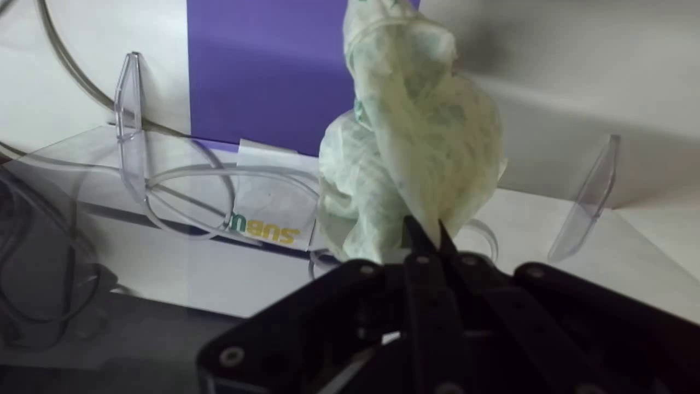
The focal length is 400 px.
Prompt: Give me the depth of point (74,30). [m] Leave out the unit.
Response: 0.478

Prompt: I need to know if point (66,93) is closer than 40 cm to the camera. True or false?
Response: False.

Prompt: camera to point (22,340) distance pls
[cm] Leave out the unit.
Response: 59.5

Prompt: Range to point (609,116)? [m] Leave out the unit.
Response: 0.500

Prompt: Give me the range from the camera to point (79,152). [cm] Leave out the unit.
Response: 55.6

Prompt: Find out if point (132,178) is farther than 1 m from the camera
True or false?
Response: False.

